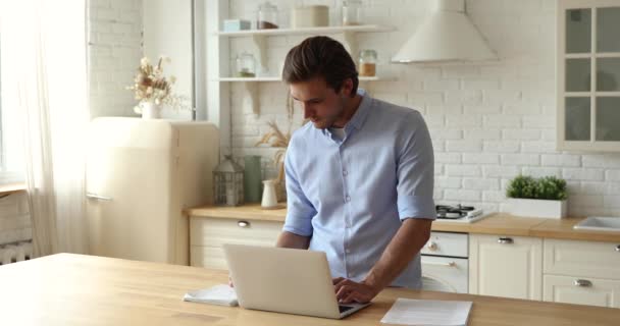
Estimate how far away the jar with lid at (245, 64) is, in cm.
538.3
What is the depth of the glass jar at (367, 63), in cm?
494.9
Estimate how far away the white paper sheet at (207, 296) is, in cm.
262.3
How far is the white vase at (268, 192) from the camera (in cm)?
502.7
